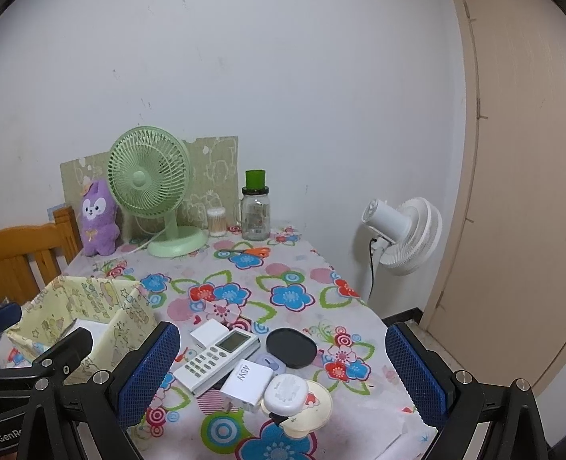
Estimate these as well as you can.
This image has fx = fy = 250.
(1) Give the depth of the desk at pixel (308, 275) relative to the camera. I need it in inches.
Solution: 20.0 inches
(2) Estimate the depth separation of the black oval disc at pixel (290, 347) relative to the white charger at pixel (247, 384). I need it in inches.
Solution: 2.7 inches
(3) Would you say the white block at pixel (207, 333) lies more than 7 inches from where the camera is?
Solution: Yes
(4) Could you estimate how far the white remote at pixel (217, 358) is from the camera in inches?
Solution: 10.5 inches
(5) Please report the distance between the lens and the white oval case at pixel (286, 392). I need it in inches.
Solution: 8.7 inches
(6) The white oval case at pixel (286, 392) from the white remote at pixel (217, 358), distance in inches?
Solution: 3.9 inches
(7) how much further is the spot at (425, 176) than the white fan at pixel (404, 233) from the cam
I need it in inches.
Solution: 7.8 inches
